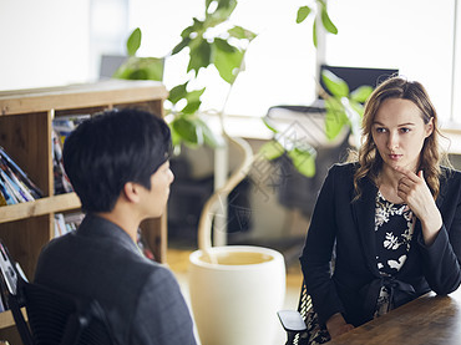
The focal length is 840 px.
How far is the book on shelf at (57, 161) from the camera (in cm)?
302.0
